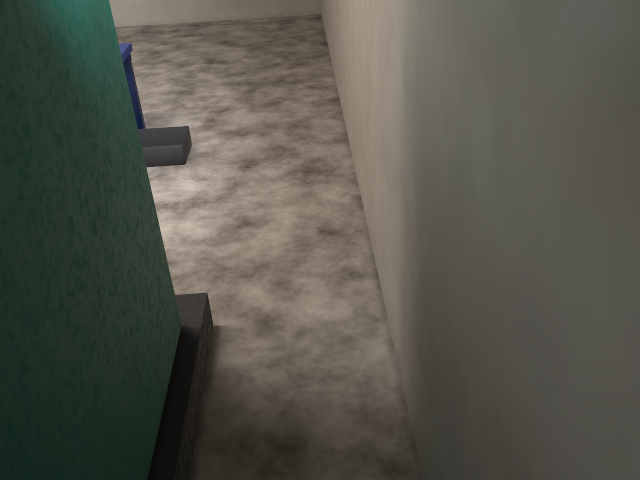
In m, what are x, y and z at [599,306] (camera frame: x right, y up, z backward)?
(0.377, -0.090, -0.824)

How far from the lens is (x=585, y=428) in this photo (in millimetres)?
894

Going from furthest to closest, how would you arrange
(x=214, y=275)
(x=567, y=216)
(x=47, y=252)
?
1. (x=214, y=275)
2. (x=47, y=252)
3. (x=567, y=216)

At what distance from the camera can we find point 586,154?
0.832 meters

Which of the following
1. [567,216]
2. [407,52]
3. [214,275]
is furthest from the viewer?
[214,275]

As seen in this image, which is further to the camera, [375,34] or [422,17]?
[375,34]

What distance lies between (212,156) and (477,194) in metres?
4.084

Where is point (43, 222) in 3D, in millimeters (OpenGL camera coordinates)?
(-694, 44, -1532)

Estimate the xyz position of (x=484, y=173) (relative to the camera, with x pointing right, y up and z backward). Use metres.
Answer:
(0.355, 0.143, -1.317)

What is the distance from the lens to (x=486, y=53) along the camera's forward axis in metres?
1.246

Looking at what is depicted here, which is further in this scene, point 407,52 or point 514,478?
point 407,52

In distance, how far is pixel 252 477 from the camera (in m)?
2.506

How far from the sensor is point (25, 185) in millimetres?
1448

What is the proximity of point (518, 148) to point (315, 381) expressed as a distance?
2065 mm

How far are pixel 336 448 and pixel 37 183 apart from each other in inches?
66.47

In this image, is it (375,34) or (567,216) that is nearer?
(567,216)

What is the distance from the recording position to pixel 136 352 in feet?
7.335

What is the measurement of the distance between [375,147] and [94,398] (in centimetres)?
207.1

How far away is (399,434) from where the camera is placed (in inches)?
104.41

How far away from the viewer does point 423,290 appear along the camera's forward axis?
84.97 inches

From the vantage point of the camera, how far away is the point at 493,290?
1.309 meters

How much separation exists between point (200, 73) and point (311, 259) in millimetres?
4236

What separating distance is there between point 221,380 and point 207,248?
48.01 inches
